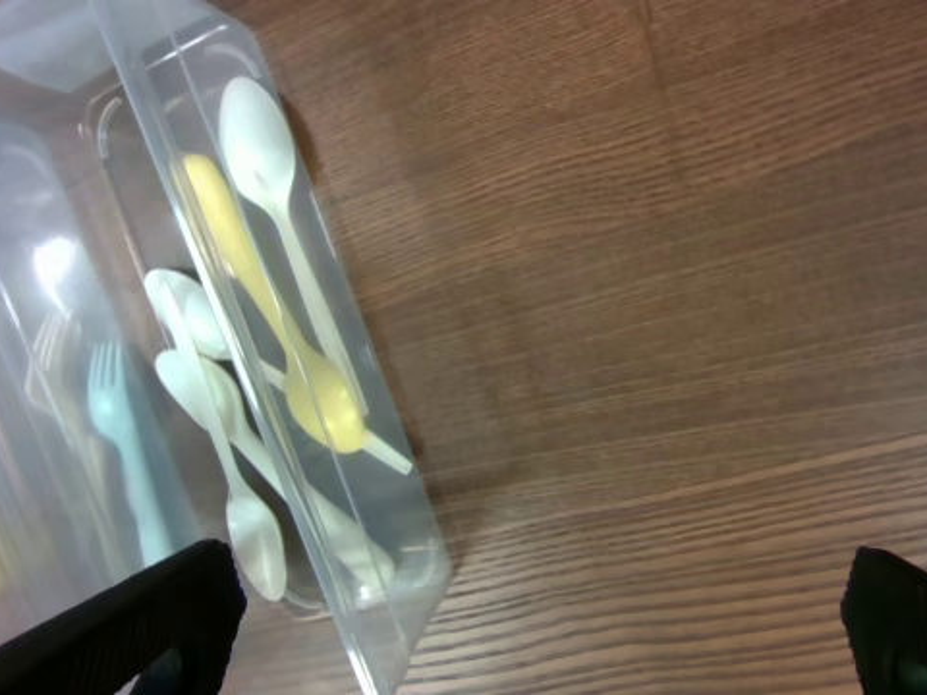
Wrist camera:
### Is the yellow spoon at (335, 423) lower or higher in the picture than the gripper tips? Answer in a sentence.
In the picture, the yellow spoon at (335, 423) appears higher than the gripper tips.

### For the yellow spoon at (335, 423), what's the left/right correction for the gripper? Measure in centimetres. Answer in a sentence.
Taken left-right from the claw, the yellow spoon at (335, 423) is located 10 centimetres left.

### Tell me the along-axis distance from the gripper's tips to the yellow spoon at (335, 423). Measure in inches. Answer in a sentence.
Ignoring sideways offset, the yellow spoon at (335, 423) is ahead of the fingertips along the tool axis by 7 inches.

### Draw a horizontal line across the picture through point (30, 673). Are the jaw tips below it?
No.

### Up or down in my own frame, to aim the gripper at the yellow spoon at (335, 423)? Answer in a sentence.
In the tool frame, pointing straight at the yellow spoon at (335, 423) requires the gripper to move down.

